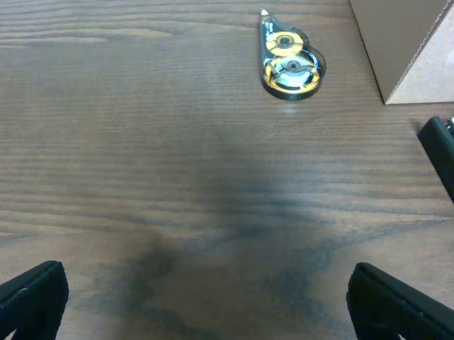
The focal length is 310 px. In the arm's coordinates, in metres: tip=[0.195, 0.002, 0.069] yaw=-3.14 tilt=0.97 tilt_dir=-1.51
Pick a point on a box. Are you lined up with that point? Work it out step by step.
Box: pixel (434, 39)
Spot straight below the gripper: (215, 306)
Offset right in the image ≈ 0.124 m
Offset up in the image ≈ 0.129 m
Image right, in the arm's axes = (cos(yaw), sin(yaw)) = (cos(-3.14), sin(-3.14)) = (-1.000, -0.002)
Image up, in the arm's axes = (-sin(yaw), cos(yaw)) = (0.002, -1.000)
Move = offset right × image right + offset up × image up = 0.124 × (-1.000, -0.002) + 0.129 × (0.002, -1.000) = (-0.124, -0.129) m
New position = tip + move = (0.195, 0.002) + (-0.124, -0.129) = (0.071, -0.127) m
Distance to move = √((-0.124)² + (-0.129)²) = 0.179 m
Lined up (within 0.02 m)? 0.179 ≥ 0.02, so no
